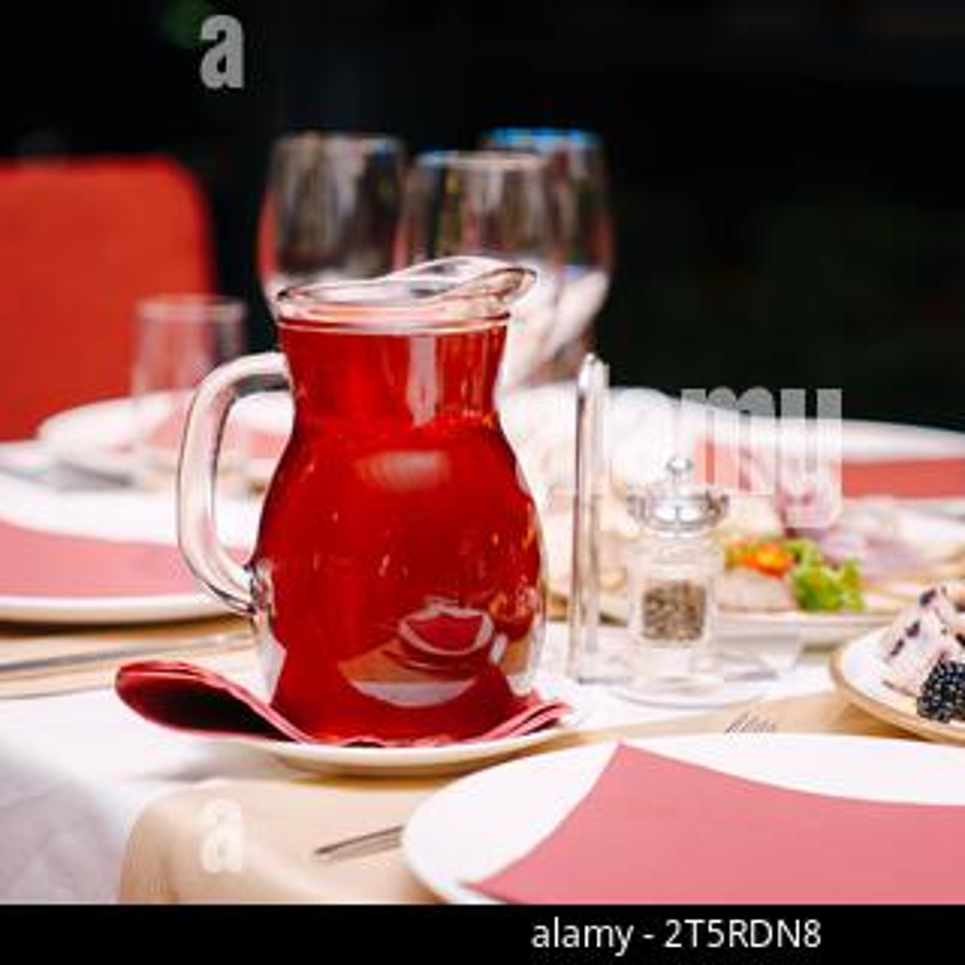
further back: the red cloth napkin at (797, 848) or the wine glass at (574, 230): the wine glass
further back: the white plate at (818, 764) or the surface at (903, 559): the surface at (903, 559)
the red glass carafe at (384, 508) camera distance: 4.2 ft
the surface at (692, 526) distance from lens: 4.7 ft
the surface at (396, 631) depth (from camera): 4.2 ft
